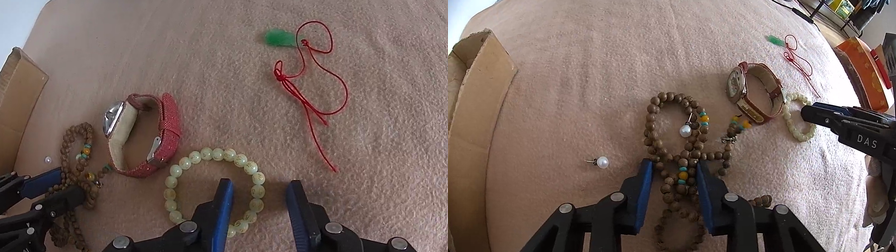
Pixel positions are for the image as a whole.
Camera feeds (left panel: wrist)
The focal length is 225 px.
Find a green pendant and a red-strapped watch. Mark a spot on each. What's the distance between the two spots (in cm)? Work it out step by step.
Green pendant: pixel (276, 37), depth ≈ 16.2 cm
Red-strapped watch: pixel (138, 135), depth ≈ 15.2 cm
Offset in the image plane ≈ 12.8 cm
Depth offset = 16.2 − 15.2 = 1.0 cm
Total distance = √(offset in the image plane² + depth offset²) = √(12.8² + 1.0²) = 12.8 cm
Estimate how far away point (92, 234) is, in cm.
12.9
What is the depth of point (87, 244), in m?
0.126
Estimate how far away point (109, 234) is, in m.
0.127
